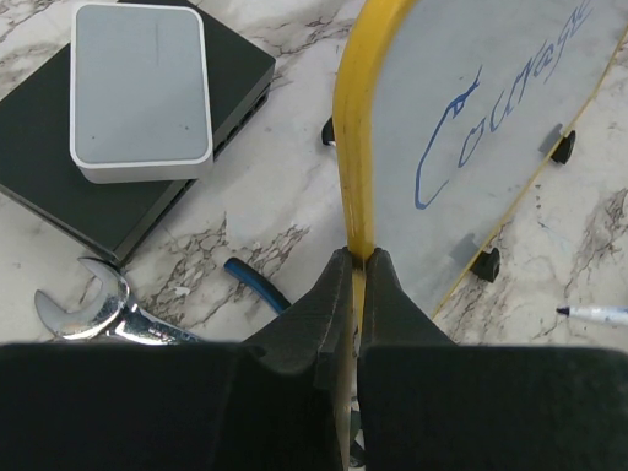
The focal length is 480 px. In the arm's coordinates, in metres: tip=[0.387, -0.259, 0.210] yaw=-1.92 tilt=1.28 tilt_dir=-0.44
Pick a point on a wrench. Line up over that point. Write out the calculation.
Wrench: at (93, 312)
Going straight down, the gripper lands at: (363, 261)
Gap right in the picture ≈ -0.114 m
Gap up in the picture ≈ 0.007 m (measured in the arm's xy plane; from this camera angle, the point appears below the landing spot)
Picture right, in the arm's axes = (cos(yaw), sin(yaw)) = (cos(-1.92), sin(-1.92)) = (-0.342, -0.940)
Picture up, in the arm's axes = (-sin(yaw), cos(yaw)) = (0.940, -0.342)
Move = gap right × picture right + gap up × picture up = -0.114 × (-0.342, -0.940) + 0.007 × (0.940, -0.342) = (0.046, 0.105) m
Target = tip + move = (0.387, -0.259) + (0.046, 0.105) = (0.433, -0.154) m
Length of the move = √(0.046² + 0.105²) = 0.115 m
Lined up already (within 0.02 m)? 0.115 ≥ 0.02, so no
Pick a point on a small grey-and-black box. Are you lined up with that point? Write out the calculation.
Small grey-and-black box: at (139, 85)
Going straight down, the gripper lands at: (363, 261)
Gap right in the picture ≈ -0.101 m
Gap up in the picture ≈ 0.122 m
Picture right, in the arm's axes = (cos(yaw), sin(yaw)) = (cos(-1.92), sin(-1.92)) = (-0.342, -0.940)
Picture up, in the arm's axes = (-sin(yaw), cos(yaw)) = (0.940, -0.342)
Move = gap right × picture right + gap up × picture up = -0.101 × (-0.342, -0.940) + 0.122 × (0.940, -0.342) = (0.149, 0.053) m
Target = tip + move = (0.387, -0.259) + (0.149, 0.053) = (0.536, -0.206) m
Length of the move = √(0.149² + 0.053²) = 0.158 m
Lined up (within 0.02 m)? 0.158 ≥ 0.02, so no
